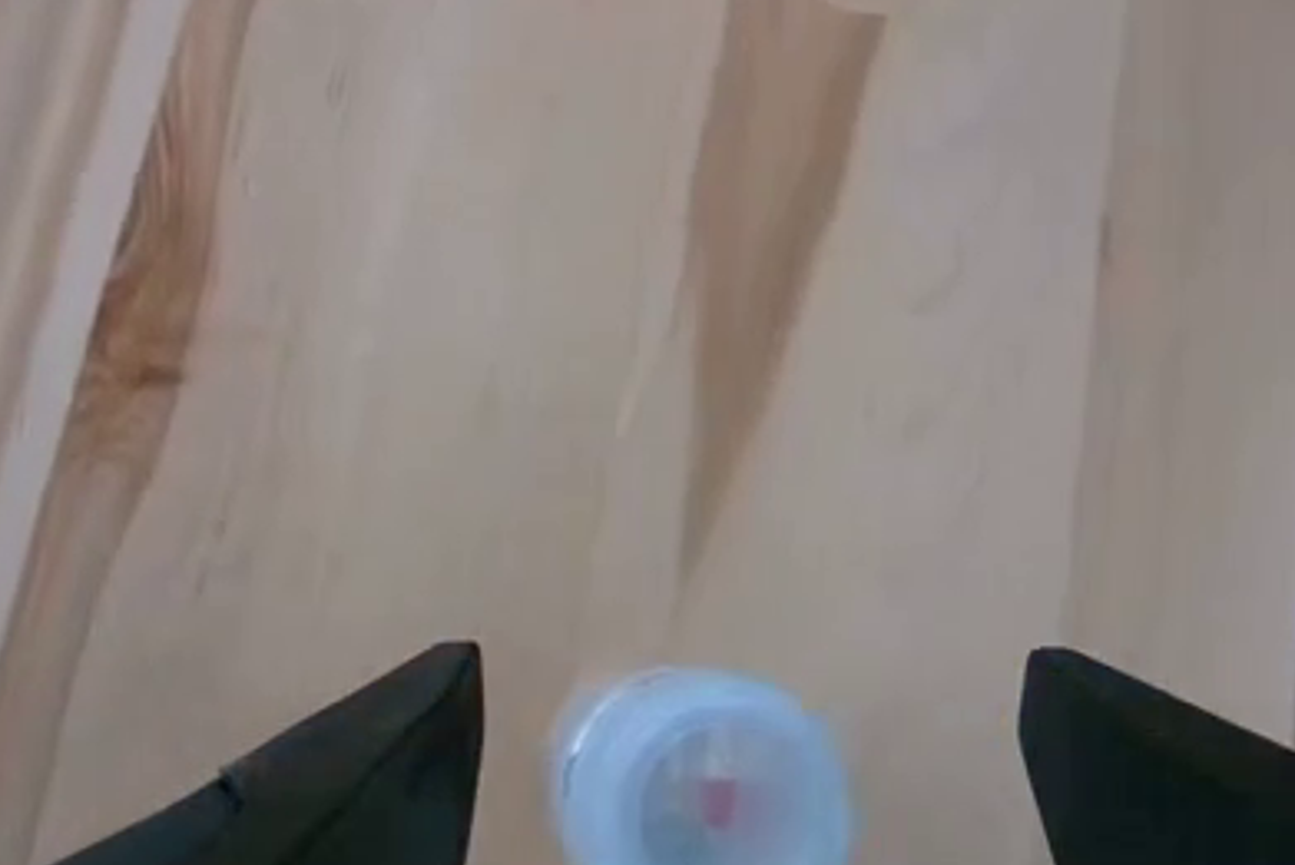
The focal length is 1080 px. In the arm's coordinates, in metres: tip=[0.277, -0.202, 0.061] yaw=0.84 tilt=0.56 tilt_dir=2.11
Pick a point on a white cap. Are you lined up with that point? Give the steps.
White cap: at (703, 807)
Spot straight below the gripper: (651, 706)
Gap right in the image ≈ 0.008 m
Gap up in the image ≈ -0.017 m
Image right, in the arm's axes = (cos(yaw), sin(yaw)) = (cos(0.84), sin(0.84)) = (0.667, 0.745)
Image up, in the arm's axes = (-sin(yaw), cos(yaw)) = (-0.745, 0.667)
Move = gap right * image right + gap up * image up = 0.008 * (0.667, 0.745) + (-0.017) * (-0.745, 0.667) = (0.018, -0.005) m
Goal = tip + move = (0.277, -0.202) + (0.018, -0.005) = (0.295, -0.207) m
Length of the move = sqrt(0.018^2 + (-0.005)^2) = 0.019 m
Lined up (within 0.02 m)? 0.019 < 0.02, so yes
